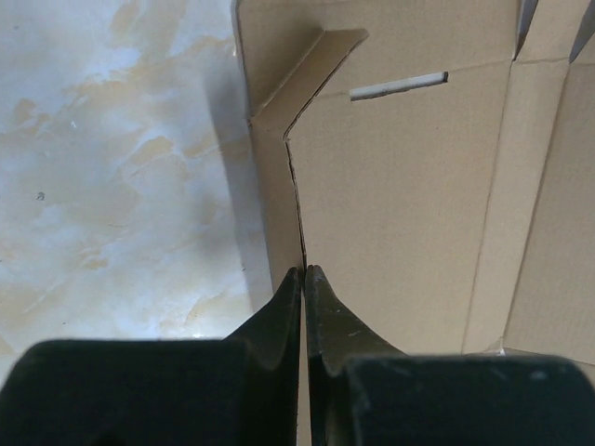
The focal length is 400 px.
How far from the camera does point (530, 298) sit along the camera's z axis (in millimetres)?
260

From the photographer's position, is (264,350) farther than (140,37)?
No

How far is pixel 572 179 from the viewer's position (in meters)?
0.221

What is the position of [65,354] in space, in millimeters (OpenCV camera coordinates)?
(-19, 11, 34)

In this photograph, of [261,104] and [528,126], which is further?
[528,126]

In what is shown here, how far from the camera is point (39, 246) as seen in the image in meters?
0.131

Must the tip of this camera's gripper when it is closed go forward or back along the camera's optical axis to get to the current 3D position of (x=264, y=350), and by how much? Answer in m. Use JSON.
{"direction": "back", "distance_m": 0.075}

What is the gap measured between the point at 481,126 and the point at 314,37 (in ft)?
0.330

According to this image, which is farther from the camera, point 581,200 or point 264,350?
point 581,200

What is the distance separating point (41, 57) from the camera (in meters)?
0.110

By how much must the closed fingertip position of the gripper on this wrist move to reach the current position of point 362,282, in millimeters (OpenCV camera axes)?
(29, 11, 53)

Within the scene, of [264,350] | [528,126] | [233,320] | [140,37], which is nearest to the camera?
[264,350]

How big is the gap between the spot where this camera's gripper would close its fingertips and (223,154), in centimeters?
5.3

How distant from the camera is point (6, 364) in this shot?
143mm

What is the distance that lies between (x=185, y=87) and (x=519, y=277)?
0.767 ft

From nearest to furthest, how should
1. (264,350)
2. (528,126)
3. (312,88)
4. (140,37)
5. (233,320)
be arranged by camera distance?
(264,350)
(140,37)
(312,88)
(233,320)
(528,126)

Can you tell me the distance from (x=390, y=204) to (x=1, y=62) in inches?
5.95

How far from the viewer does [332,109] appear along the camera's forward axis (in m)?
0.154

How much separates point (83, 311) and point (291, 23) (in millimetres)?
126

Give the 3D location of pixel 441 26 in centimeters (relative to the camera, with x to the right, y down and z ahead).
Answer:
(5.8, -7.9, 16.0)

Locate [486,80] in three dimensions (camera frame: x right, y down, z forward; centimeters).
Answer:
(8.7, -6.6, 18.2)

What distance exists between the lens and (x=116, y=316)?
0.154 metres

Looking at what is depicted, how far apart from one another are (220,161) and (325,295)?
65 millimetres

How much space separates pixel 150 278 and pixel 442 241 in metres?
0.149

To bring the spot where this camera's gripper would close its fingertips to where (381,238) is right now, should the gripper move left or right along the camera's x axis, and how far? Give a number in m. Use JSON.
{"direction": "right", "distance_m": 0.038}

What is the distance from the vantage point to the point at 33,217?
0.127m

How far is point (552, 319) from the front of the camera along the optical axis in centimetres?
25.9
